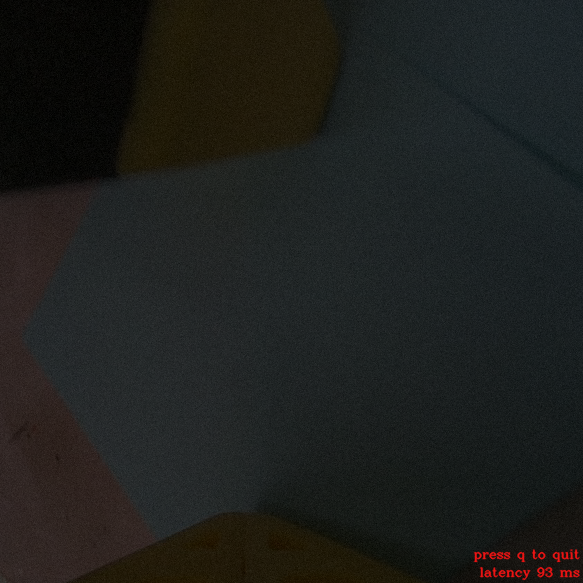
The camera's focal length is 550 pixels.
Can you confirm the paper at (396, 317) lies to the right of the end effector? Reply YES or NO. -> YES
